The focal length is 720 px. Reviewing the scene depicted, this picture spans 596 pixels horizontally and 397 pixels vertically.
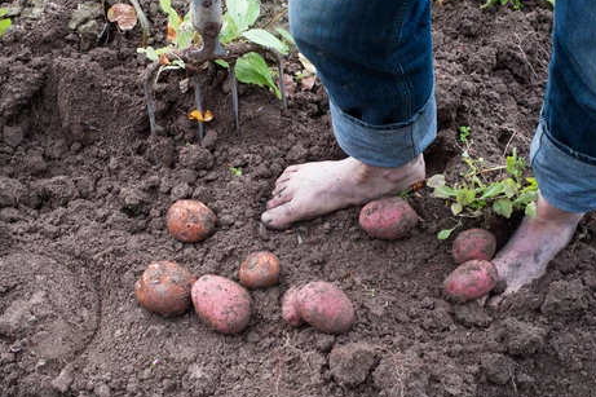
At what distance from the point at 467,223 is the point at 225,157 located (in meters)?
0.84

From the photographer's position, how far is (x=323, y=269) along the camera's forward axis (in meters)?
2.15

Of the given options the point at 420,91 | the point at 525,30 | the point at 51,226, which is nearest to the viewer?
the point at 420,91

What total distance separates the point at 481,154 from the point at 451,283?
1.82 ft

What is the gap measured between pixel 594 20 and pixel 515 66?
1.43m

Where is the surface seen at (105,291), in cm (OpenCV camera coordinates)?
(-58, 28, 212)

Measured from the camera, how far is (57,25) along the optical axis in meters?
2.70

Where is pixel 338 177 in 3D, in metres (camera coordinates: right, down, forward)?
(0.12, -0.06, 2.23)

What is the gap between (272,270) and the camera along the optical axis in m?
2.05

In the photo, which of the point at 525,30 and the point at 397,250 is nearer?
the point at 397,250

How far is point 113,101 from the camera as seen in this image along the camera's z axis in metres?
2.55

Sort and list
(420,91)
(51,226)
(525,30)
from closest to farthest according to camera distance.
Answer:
(420,91)
(51,226)
(525,30)

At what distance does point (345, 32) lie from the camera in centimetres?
161

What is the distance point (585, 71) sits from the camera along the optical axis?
58.6 inches

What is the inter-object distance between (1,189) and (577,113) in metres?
1.73

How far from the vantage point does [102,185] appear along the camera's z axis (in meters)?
2.41

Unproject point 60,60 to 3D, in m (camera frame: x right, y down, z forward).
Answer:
(-0.87, -0.50, 2.59)

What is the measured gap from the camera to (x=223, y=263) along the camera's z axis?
217 centimetres

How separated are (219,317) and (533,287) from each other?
0.89m

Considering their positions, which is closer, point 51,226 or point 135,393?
point 135,393

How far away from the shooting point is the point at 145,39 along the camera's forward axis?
265 cm

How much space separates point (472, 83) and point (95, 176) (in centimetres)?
138

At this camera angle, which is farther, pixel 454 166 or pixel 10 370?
pixel 454 166
